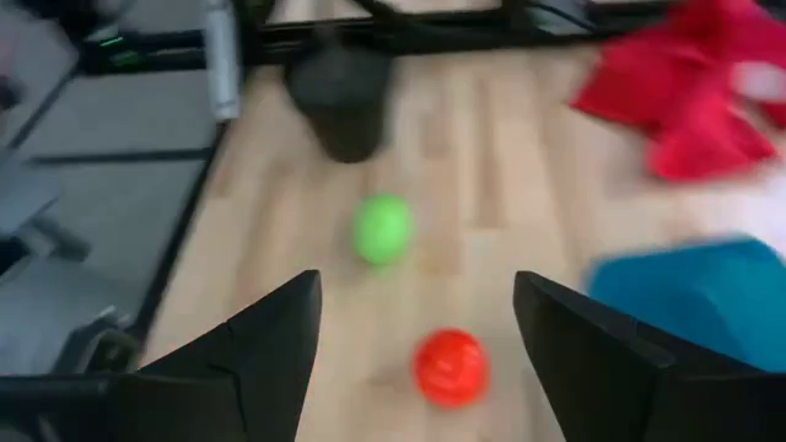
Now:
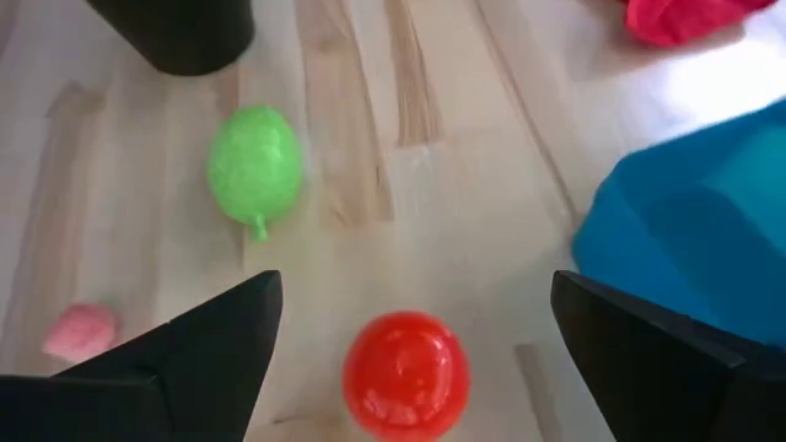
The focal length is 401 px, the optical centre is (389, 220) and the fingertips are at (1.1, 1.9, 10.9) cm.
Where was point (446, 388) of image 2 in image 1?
[473, 378]
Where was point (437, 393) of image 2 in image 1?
[466, 378]
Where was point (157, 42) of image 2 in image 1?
[334, 143]
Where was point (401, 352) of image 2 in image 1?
[448, 350]
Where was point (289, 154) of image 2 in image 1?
[403, 226]
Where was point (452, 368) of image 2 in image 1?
[478, 368]
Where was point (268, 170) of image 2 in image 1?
[389, 234]
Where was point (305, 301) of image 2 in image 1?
[397, 318]
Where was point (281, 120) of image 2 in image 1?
[401, 204]
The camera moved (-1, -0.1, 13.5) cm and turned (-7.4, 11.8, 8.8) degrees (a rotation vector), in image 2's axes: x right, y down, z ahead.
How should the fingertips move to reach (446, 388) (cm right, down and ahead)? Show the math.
Match in image 1: (473, 378)
Lens distortion: small
Corrected for the turn = (473, 378) rotated by (7.4, -11.8, -8.8) degrees = (406, 310)
Parallax in y = 310 - 388 = -78 px
Pixels from centre = 310 - 220 = 90 px
Depth = (focal length * move down - pixels from centre * move ahead) / parallax = (401 * (-0.1) - 90 * 13.5) / (-78) = (-40.1 - 1215) / (-78) = -1255.1 / (-78) = 16.1 cm
Right of the camera = (x - centre x) * depth / focal length = (446 - 389) * 16.1 / 401 = 2.3 cm
Down from the camera = (y - centre y) * depth / focal length = (388 - 220) * 16.1 / 401 = 6.7 cm
Offset = (right, down, depth) - fingertips = (2.3, 6.7, 16.1) - (1.1, 1.9, 10.9) = (1.2, 4.8, 5.2) cm
Between the fingers? no
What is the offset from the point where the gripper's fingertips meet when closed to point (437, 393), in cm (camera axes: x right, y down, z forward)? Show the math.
Match in image 1: (466, 378)
Lens distortion: small
Corrected for the turn = (466, 378) rotated by (7.4, -11.8, -8.8) degrees = (399, 312)
Parallax in y = 312 - 393 = -81 px
Pixels from centre = 312 - 220 = 92 px
Depth = (focal length * move down - pixels from centre * move ahead) / parallax = (401 * (-0.1) - 92 * 13.5) / (-81) = (-40.1 - 1242) / (-81) = -1282.1 / (-81) = 15.8 cm
Right of the camera = (x - centre x) * depth / focal length = (437 - 389) * 15.8 / 401 = 1.9 cm
Down from the camera = (y - centre y) * depth / focal length = (393 - 220) * 15.8 / 401 = 6.8 cm
Offset = (right, down, depth) - fingertips = (1.9, 6.8, 15.8) - (1.1, 1.9, 10.9) = (0.8, 4.9, 4.9) cm
Between the fingers? no
